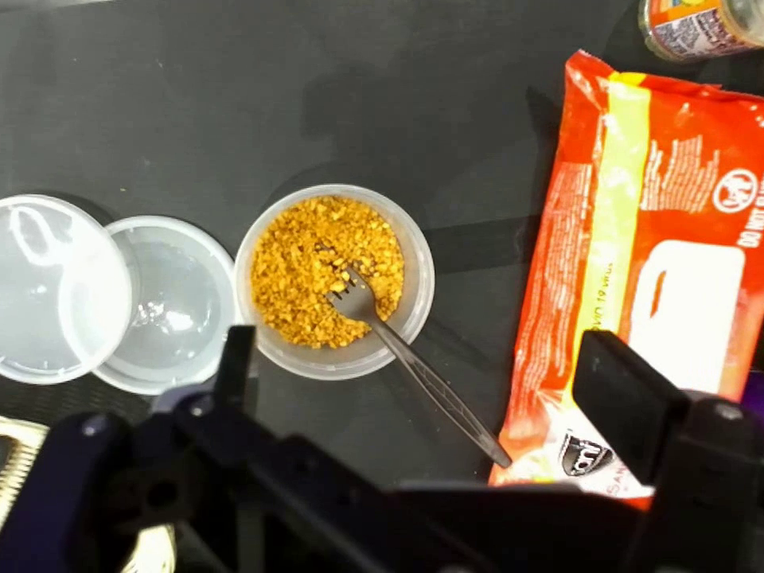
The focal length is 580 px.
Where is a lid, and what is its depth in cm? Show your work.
Location: (37, 281)
Edges: (37, 195), (37, 383)
Size in the image = 383 - 195 = 188 px
True size: about 11.9 cm
Depth = focal length * true size / size in the image = 580 * 11.9 / 188 = 36.7 cm
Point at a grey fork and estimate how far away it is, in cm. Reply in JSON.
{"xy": [352, 301], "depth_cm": 36.9}
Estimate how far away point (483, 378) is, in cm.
40.5
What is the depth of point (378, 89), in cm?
35.7
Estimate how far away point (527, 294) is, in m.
0.382
